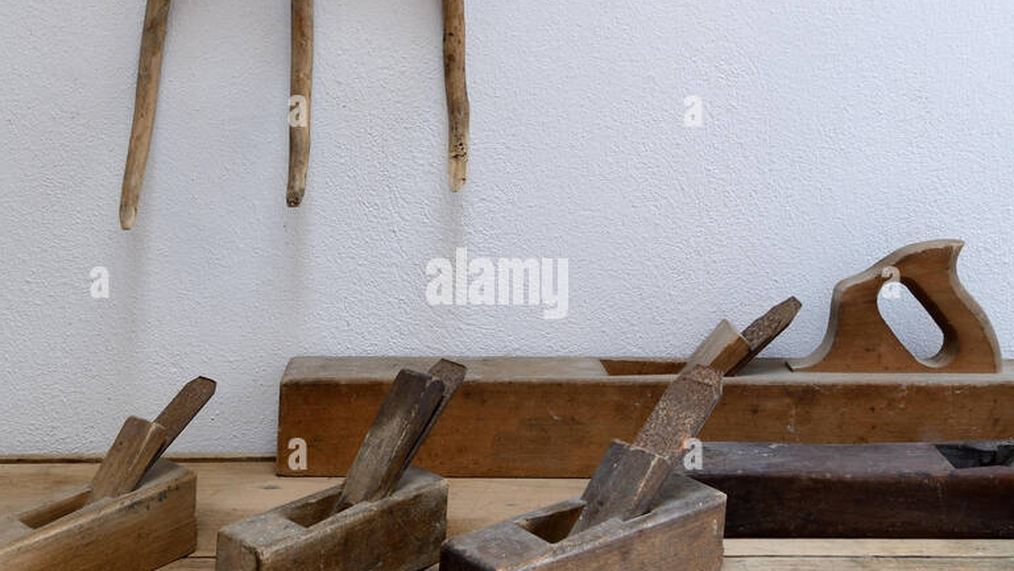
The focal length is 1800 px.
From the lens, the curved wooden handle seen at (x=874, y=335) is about 1.49 m away.
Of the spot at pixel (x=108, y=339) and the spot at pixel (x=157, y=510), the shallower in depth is the spot at pixel (x=157, y=510).
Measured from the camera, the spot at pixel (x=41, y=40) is 1.50 m away.
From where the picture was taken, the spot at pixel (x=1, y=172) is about 1.52 m away.
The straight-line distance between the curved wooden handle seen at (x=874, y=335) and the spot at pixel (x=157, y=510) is 0.60 m.
